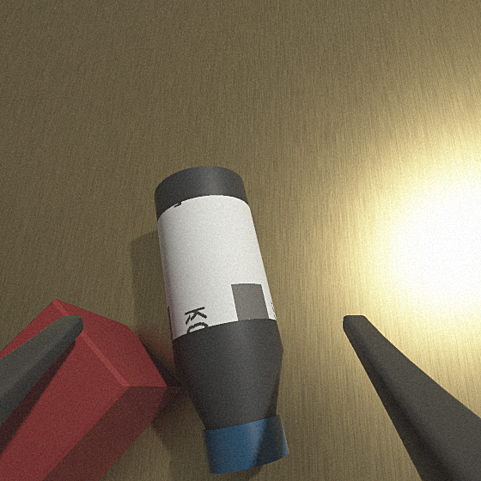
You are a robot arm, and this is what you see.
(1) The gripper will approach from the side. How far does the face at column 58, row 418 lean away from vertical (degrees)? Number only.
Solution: 90
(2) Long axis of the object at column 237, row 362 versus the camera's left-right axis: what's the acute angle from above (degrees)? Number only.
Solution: 79
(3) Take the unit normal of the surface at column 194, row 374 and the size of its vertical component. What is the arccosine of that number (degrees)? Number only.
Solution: 39
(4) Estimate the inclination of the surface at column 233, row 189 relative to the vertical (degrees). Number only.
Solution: 39
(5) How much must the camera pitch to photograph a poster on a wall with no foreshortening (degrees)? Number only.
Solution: 67
